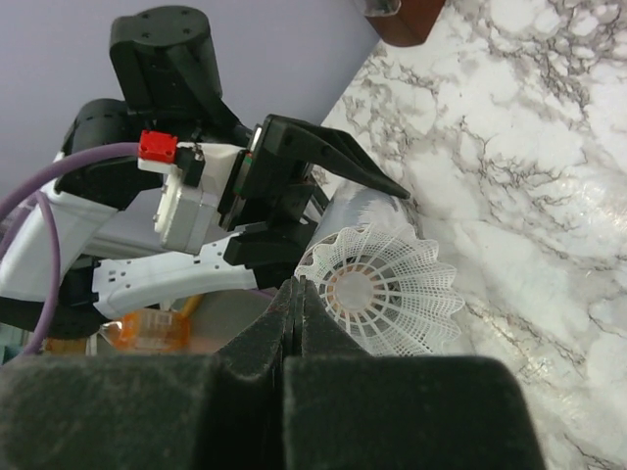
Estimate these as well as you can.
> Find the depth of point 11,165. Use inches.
23.0
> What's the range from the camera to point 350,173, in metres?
0.283
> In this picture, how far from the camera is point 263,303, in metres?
0.698
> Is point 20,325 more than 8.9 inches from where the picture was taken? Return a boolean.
true
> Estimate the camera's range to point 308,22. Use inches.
24.3
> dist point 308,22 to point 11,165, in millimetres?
516
